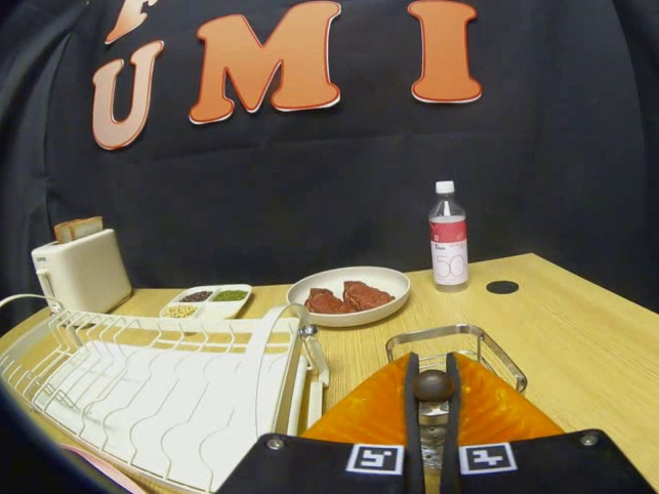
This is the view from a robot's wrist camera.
closest to lens, point (456, 84) or point (165, 292):
Point (456, 84).
point (585, 235) depth from viewpoint:
0.58m.
point (228, 106) depth value:
0.65m.
